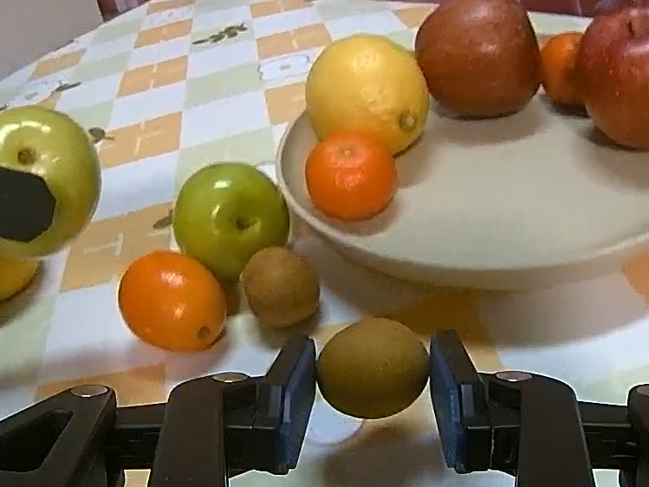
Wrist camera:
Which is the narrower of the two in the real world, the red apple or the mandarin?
mandarin
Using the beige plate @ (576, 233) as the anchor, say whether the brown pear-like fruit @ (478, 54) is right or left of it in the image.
left
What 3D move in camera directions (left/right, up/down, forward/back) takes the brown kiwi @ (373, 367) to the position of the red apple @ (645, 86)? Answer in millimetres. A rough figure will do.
right 107, then up 81, then forward 97
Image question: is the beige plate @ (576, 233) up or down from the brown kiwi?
up
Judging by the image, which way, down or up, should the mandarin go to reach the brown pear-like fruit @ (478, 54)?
up
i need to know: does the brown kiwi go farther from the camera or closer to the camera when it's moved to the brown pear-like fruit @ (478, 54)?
farther
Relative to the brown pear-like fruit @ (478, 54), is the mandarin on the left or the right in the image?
left
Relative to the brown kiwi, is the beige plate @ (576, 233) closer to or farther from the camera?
farther
